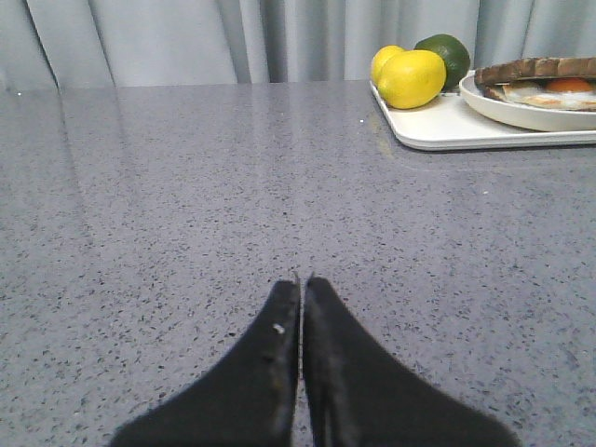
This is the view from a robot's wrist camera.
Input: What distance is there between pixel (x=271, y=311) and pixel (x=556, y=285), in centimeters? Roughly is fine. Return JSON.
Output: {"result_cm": 19}
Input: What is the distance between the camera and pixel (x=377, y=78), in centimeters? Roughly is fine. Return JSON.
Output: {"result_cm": 56}
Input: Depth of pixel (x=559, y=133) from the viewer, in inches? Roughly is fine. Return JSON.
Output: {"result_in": 16}
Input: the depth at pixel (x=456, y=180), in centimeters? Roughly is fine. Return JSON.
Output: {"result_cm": 36}
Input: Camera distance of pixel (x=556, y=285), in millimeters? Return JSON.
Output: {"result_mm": 237}
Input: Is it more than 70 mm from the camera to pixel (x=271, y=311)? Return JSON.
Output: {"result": true}
